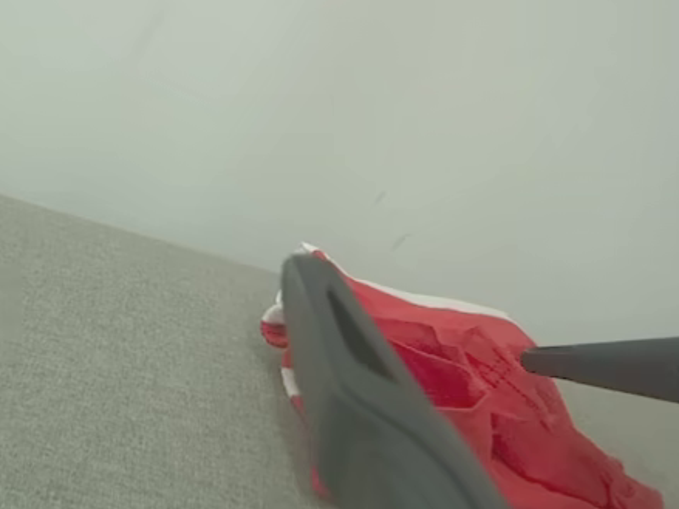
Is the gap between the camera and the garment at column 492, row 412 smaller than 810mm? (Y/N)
Y.
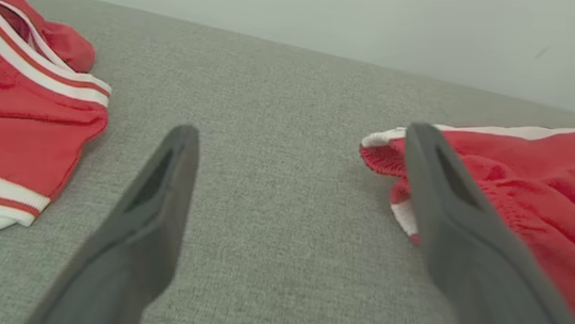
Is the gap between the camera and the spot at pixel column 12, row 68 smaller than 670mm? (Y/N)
Y.
